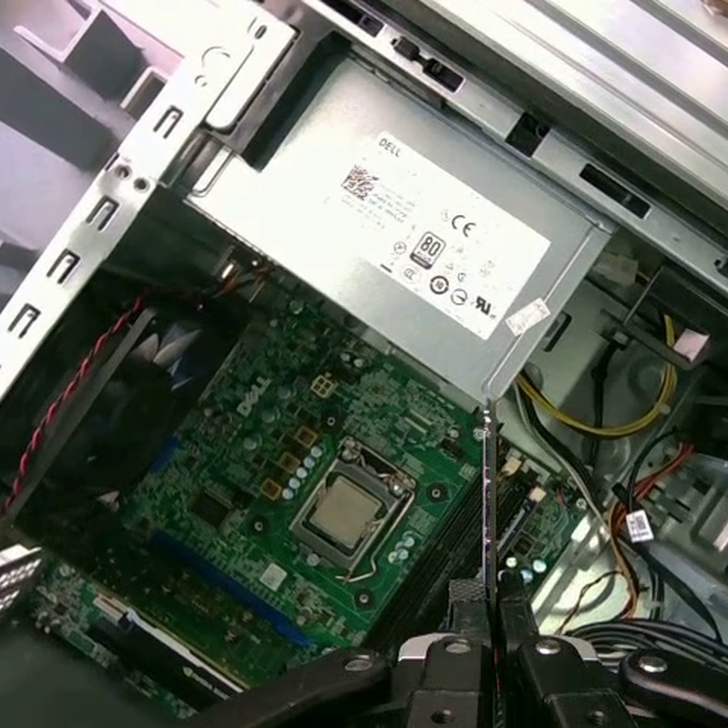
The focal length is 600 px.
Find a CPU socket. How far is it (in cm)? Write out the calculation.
Pixel: (343, 519)
Opposite edges: (319, 556), (377, 472)
Span in the image = sqrt((377 - 319)^2 + (556 - 472)^2) = 102 px
Actual span: about 5.9 cm
Depth = focal length * actual span / span in the image = 600 * 5.9 / 102 = 34.7 cm
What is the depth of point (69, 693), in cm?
32.2
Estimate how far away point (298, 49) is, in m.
0.206
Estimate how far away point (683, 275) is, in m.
0.214
